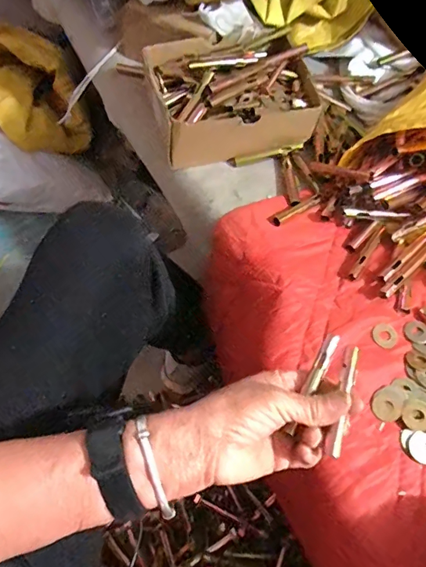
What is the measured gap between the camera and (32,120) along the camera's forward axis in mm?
944

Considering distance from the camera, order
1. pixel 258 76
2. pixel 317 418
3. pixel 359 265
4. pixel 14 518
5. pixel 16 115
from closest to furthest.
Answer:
pixel 14 518 < pixel 317 418 < pixel 359 265 < pixel 258 76 < pixel 16 115

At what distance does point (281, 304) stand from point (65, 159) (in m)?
0.741

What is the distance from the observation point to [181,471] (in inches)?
11.41

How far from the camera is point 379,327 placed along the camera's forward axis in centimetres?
42.4

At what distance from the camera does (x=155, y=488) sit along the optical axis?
29.1cm

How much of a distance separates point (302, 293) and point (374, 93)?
343 mm

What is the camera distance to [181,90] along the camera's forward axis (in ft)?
1.736

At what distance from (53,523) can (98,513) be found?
0.028m

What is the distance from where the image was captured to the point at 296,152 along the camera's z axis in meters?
0.537

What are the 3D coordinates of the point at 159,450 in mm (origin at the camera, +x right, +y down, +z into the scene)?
(-36, 111, 291)

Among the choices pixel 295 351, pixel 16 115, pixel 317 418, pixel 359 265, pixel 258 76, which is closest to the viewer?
pixel 317 418

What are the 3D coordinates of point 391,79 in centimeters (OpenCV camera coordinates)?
(24.3, -27.9, 59.6)

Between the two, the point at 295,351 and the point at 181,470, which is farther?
the point at 295,351

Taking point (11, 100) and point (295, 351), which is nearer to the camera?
point (295, 351)

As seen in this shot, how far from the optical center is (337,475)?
360 mm

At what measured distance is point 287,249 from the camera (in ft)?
1.518

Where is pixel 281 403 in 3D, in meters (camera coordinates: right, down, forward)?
(0.048, 0.084, 0.306)

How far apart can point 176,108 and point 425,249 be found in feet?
1.063

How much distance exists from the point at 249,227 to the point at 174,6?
345 millimetres

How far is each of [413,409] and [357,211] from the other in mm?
205

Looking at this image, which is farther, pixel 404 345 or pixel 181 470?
pixel 404 345

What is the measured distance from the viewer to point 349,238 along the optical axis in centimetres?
47.8
